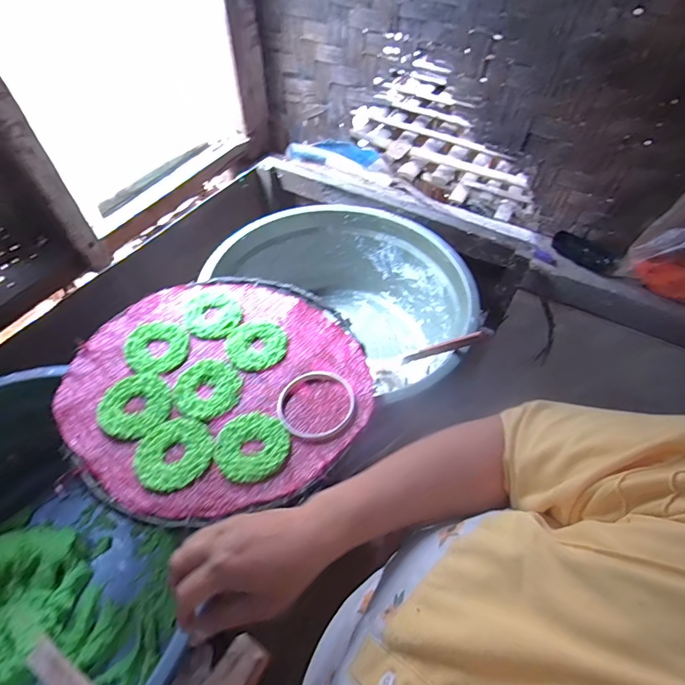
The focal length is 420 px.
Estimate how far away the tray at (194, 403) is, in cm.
52.1
